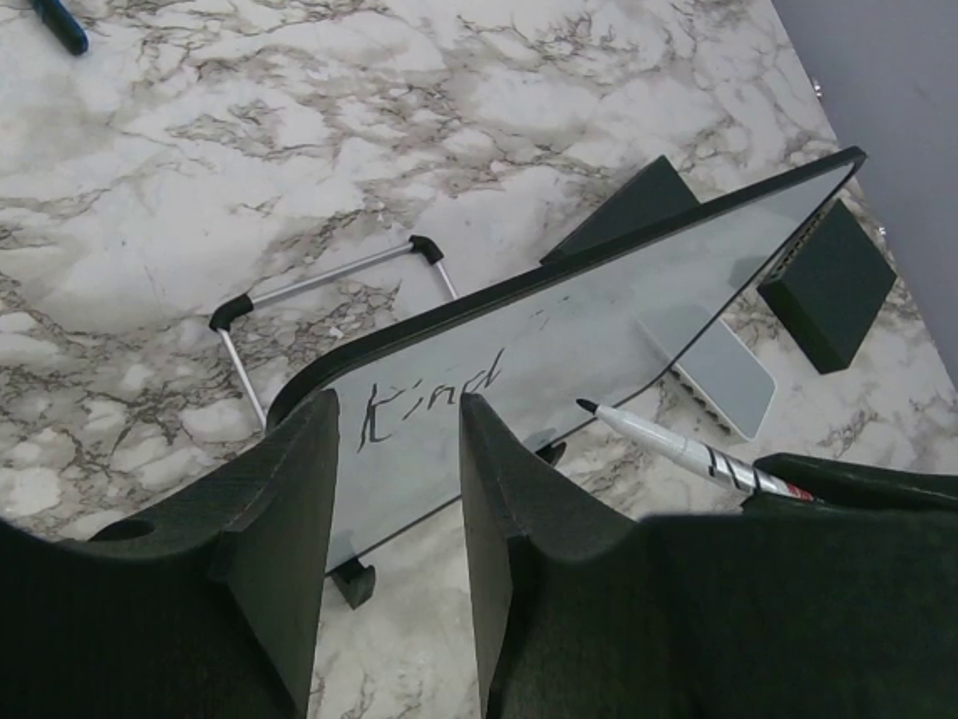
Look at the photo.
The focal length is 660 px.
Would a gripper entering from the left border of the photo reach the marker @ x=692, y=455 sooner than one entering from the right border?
No.
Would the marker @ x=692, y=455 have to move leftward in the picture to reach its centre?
Yes.
